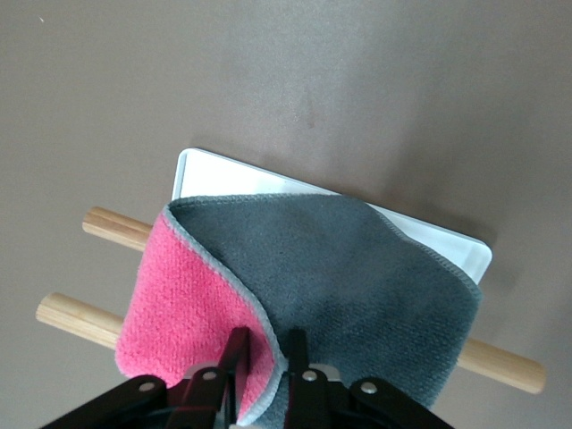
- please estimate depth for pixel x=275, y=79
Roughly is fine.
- 24cm
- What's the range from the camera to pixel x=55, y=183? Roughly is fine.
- 30cm
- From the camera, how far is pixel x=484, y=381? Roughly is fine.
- 28cm
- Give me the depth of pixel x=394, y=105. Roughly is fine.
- 23cm
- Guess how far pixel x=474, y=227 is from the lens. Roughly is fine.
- 25cm
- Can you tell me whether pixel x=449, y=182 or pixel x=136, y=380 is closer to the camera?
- Pixel x=136, y=380
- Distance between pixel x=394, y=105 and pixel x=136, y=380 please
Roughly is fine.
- 21cm
